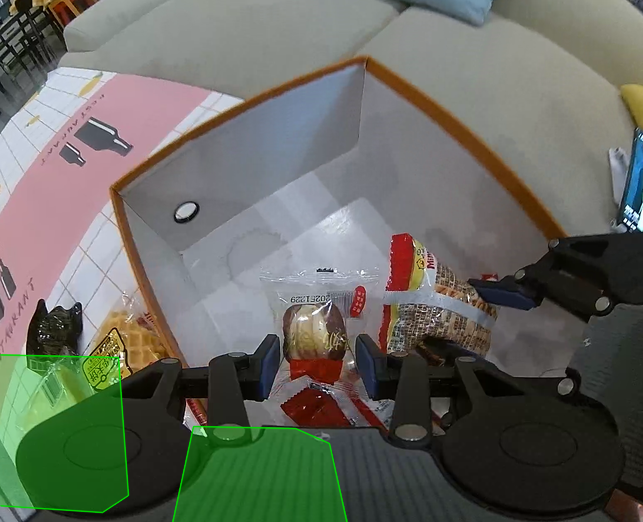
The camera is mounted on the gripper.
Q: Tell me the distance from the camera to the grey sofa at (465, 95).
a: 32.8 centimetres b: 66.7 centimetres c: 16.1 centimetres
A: a
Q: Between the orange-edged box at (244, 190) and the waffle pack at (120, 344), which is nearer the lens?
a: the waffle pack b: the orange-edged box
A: a
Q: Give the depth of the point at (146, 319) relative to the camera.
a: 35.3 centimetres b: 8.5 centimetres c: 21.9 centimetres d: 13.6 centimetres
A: c
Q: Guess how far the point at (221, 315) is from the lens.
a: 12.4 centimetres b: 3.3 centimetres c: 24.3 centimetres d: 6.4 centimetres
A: c
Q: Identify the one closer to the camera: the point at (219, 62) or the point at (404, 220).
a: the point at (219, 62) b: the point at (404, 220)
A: b
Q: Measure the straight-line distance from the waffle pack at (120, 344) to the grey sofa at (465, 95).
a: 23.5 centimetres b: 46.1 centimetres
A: b
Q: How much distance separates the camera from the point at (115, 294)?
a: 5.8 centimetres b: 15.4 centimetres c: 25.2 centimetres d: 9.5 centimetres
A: c
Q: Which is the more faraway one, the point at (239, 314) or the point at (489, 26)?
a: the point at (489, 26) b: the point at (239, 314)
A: a
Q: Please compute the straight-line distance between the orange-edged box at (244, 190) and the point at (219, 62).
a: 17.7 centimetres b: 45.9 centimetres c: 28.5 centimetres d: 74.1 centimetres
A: c
